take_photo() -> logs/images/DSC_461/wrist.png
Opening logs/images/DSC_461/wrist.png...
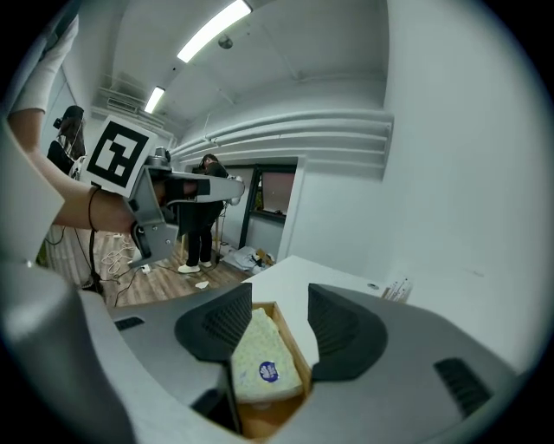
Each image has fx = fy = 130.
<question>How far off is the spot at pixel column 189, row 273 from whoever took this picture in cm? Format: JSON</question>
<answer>{"estimate_cm": 139}</answer>
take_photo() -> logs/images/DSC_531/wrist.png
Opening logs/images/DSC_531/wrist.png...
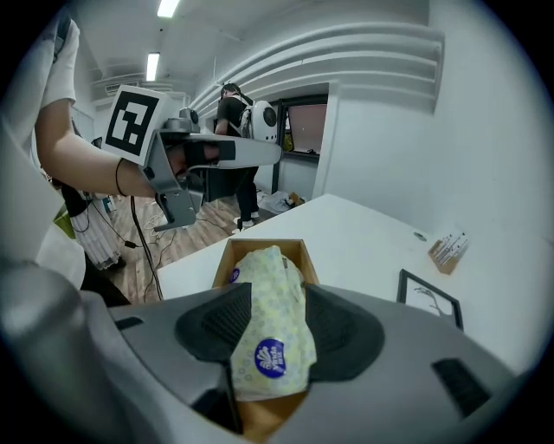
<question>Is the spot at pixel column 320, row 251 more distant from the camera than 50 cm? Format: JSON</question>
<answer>{"estimate": false}</answer>
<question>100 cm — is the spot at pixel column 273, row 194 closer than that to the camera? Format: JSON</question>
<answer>{"estimate": false}</answer>
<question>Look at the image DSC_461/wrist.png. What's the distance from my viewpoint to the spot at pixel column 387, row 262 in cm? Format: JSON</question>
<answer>{"estimate_cm": 62}</answer>
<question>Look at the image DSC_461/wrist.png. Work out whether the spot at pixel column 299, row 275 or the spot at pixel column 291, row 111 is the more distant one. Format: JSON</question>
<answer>{"estimate": "spot at pixel column 291, row 111"}</answer>
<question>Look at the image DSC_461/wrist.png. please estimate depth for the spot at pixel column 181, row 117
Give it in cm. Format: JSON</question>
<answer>{"estimate_cm": 240}</answer>
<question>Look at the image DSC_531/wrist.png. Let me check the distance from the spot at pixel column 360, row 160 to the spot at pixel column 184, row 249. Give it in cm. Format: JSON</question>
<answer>{"estimate_cm": 197}</answer>
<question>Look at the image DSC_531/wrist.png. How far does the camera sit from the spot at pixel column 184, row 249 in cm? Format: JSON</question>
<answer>{"estimate_cm": 118}</answer>
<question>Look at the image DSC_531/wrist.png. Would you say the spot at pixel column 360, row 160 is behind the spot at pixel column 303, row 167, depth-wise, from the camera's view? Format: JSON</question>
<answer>{"estimate": false}</answer>
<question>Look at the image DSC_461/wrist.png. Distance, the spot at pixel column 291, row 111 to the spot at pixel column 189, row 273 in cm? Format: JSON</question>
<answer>{"estimate_cm": 246}</answer>
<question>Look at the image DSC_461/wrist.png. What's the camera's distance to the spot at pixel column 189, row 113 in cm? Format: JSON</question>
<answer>{"estimate_cm": 229}</answer>
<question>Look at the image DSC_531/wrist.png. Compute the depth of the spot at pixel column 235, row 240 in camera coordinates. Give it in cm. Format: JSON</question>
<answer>{"estimate_cm": 19}</answer>
